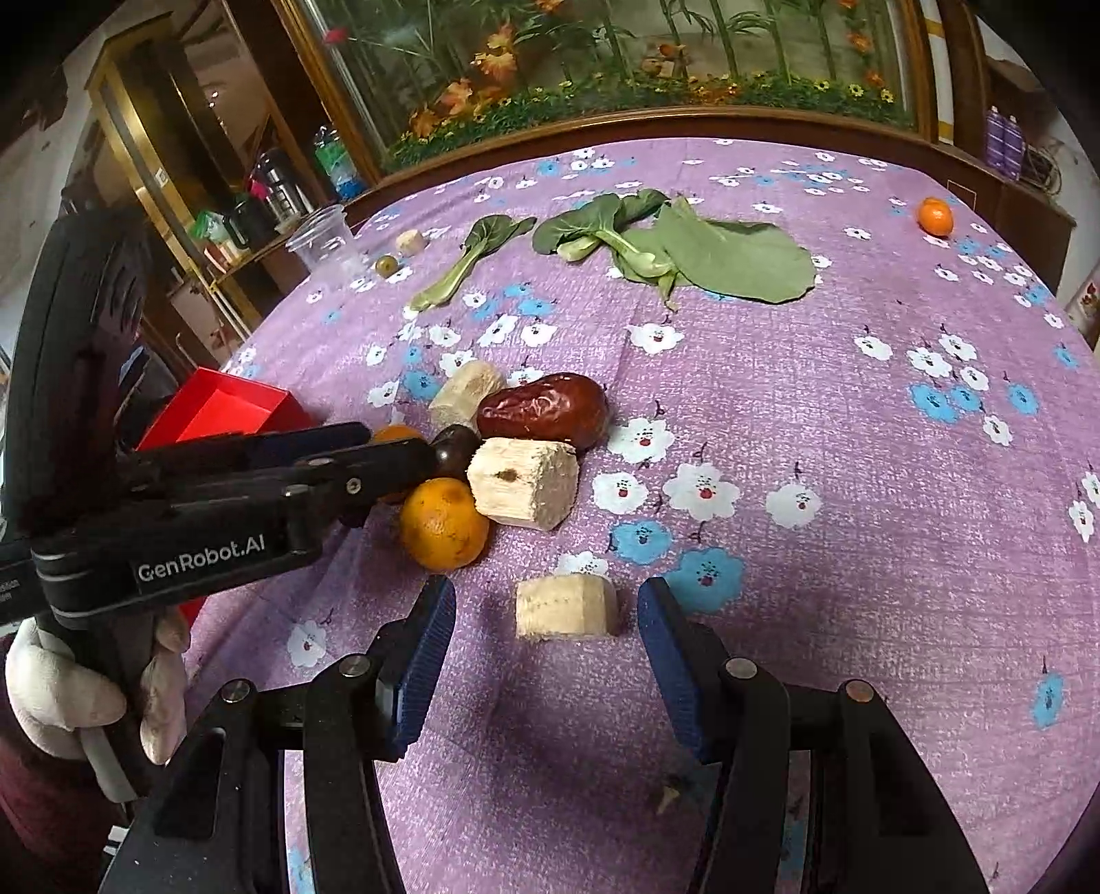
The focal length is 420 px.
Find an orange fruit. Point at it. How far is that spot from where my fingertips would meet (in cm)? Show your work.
Where the fingertips would meet: pixel (546, 590), depth ≈ 12.9 cm
Orange fruit: pixel (445, 532), depth ≈ 13.6 cm
Ahead = object depth - fingertip depth = 13.6 - 12.9 = 0.7 cm
Right of the fingertips ≈ -3.3 cm
Down from the fingertips ≈ -1.7 cm
Distance = √(ahead² + right² + down²) = √(0.7² + (-3.3)² + (-1.7)²) = 3.8 cm
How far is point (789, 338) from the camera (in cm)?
17.3
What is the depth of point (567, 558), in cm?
14.2
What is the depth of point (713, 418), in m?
0.16
